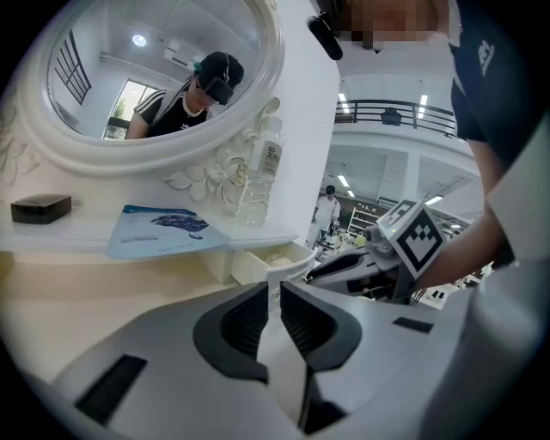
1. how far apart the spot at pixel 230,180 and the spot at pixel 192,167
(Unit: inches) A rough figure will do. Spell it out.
Three inches.
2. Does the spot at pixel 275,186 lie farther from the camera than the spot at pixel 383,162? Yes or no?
No.
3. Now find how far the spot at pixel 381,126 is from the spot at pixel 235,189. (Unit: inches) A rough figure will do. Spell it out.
One hundred twenty-four inches.
